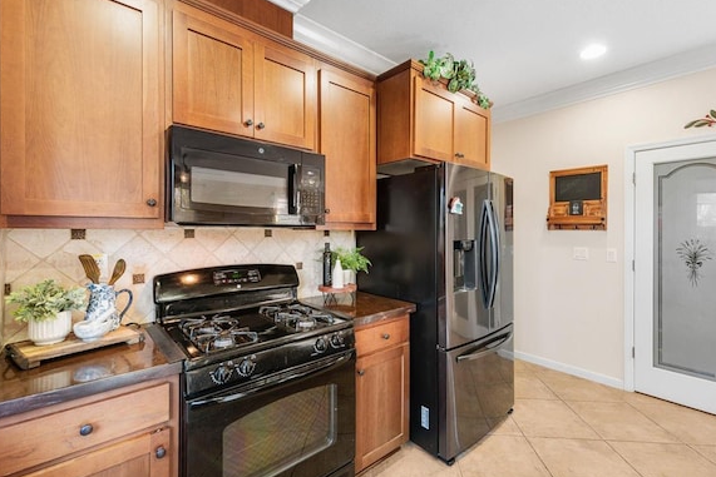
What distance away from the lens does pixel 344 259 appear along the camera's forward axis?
2.21 m

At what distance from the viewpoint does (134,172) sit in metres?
1.43

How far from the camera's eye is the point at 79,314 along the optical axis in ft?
5.08

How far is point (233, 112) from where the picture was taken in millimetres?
1660

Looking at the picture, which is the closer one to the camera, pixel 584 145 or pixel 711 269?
pixel 711 269

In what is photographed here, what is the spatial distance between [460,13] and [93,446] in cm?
269

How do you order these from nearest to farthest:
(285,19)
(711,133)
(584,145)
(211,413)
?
(211,413) < (285,19) < (711,133) < (584,145)

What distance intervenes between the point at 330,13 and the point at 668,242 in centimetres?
308

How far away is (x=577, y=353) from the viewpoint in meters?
3.22

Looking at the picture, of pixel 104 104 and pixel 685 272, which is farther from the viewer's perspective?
pixel 685 272

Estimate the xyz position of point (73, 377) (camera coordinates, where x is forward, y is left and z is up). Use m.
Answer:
(1.08, 0.88, -0.43)

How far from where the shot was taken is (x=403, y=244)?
219cm

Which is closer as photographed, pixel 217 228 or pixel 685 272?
pixel 217 228

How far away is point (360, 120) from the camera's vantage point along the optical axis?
7.26ft

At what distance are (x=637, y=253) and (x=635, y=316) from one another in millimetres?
537

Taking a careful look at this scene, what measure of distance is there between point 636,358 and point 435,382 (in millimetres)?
2098

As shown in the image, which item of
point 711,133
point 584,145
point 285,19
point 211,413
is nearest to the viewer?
point 211,413

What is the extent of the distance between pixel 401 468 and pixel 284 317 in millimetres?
1169

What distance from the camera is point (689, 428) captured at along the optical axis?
2.36 m

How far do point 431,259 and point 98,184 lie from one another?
1.63 m

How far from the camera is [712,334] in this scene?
2.53m

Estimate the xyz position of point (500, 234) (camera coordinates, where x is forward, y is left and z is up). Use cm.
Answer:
(239, -101, 3)

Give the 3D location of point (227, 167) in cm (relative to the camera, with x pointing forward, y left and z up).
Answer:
(159, 60, 33)
